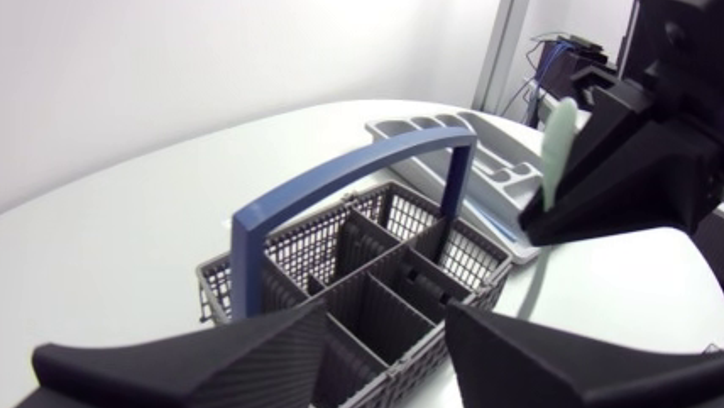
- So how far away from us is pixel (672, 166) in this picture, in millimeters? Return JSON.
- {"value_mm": 116}
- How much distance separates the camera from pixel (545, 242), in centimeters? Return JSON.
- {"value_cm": 15.1}
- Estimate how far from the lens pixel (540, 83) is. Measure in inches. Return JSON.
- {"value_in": 51.6}
